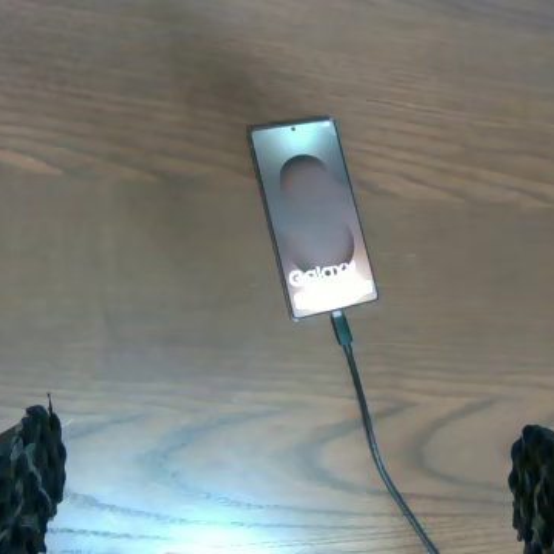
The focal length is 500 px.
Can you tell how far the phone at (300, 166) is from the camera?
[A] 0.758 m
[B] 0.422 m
B
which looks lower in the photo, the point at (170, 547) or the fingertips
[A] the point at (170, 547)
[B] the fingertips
A
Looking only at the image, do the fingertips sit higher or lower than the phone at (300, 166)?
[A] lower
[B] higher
A
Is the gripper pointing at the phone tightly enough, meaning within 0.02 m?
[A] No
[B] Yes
A
